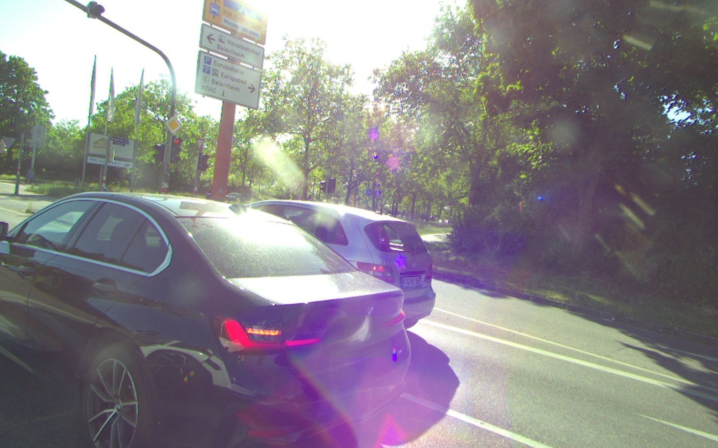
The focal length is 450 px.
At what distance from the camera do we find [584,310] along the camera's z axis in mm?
10171

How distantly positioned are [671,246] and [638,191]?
428cm

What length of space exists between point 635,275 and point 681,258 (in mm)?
1165

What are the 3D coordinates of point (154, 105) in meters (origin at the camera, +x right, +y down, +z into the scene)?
(-17.33, -9.73, 39.09)

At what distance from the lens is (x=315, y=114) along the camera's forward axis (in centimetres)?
3301

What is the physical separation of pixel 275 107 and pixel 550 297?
28044mm

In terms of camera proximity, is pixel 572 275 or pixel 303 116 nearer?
pixel 572 275

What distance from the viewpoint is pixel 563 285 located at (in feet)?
41.0

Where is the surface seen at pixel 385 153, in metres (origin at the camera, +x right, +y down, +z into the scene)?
(1.86, -4.66, 30.75)

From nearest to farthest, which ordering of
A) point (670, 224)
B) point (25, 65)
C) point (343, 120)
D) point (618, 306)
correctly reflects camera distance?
point (618, 306) < point (670, 224) < point (343, 120) < point (25, 65)

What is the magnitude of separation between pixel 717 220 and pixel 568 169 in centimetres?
457

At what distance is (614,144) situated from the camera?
11.4m

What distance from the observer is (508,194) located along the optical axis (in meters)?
23.1

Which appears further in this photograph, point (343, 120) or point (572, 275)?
point (343, 120)

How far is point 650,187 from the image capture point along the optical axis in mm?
15480

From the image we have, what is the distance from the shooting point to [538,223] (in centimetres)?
1575

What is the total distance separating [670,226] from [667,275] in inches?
65.4

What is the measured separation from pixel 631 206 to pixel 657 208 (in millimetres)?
855

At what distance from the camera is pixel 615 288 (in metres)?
12.0

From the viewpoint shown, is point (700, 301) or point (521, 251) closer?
point (700, 301)

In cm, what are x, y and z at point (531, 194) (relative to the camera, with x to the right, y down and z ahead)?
(717, -118, 1841)

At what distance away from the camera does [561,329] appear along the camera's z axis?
7996 millimetres

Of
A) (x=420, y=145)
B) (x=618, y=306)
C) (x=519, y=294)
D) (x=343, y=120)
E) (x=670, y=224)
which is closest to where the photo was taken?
(x=618, y=306)
